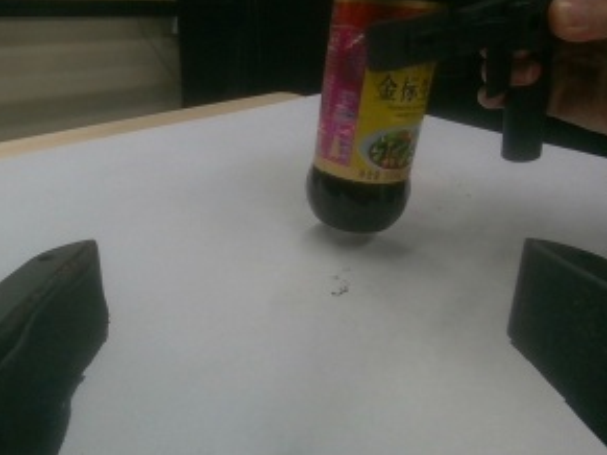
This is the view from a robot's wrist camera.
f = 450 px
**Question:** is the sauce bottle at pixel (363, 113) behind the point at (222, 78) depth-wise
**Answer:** no

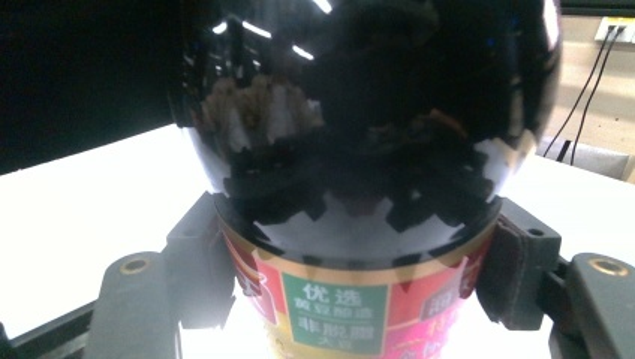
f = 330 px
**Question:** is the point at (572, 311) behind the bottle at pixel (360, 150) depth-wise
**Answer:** yes

